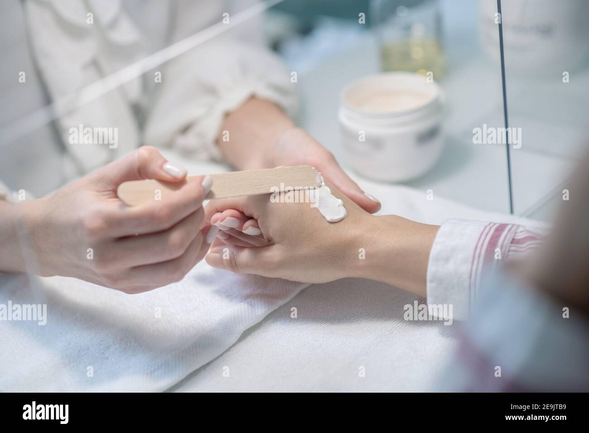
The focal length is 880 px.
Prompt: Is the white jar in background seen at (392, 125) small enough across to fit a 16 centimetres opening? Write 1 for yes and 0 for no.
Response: 1

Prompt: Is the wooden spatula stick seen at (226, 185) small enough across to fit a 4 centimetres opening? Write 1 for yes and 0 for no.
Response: 1

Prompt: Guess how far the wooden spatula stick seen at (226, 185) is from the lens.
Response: Estimated at 60.3 centimetres.

